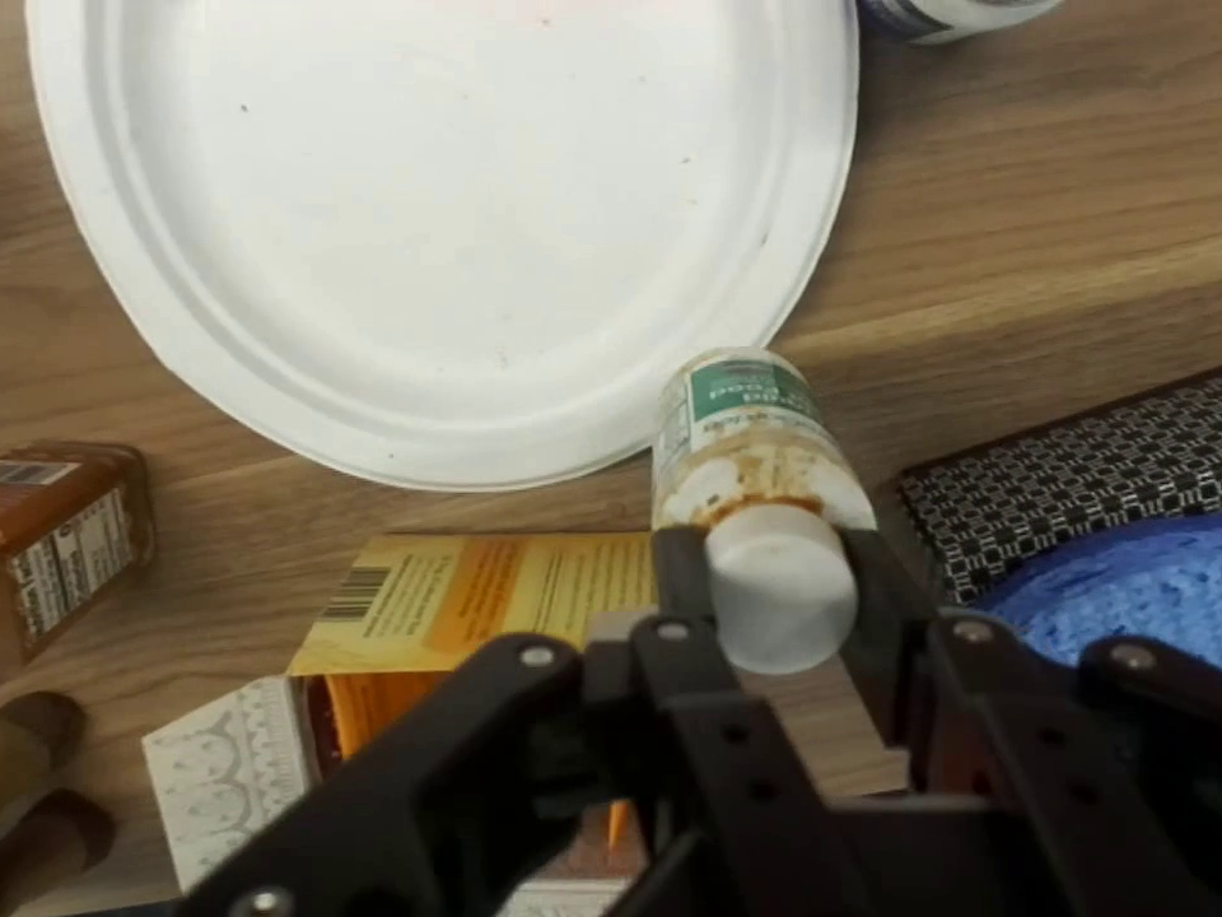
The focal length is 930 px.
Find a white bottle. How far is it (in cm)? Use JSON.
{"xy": [752, 473], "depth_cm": 17.0}
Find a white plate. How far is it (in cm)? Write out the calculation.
Pixel: (441, 208)
Endpoints: (89, 245), (822, 245)
Apparent size = 822 - 89 = 733 px
Physical size ≈ 20.9 cm
Distance from the camera = focal length · physical size / apparent size = 930 · 20.9 / 733 = 26.5 cm
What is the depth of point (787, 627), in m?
0.156
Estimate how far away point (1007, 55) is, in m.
0.249
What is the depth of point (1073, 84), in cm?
25.1
